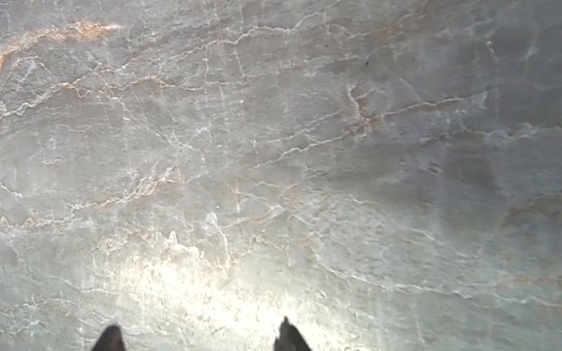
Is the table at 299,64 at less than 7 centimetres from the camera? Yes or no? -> No
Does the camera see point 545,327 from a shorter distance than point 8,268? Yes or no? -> Yes
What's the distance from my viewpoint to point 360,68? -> 17.7 centimetres
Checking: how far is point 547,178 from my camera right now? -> 17.0 centimetres
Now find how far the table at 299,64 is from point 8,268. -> 21.5 centimetres
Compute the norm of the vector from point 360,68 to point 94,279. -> 17.6 centimetres
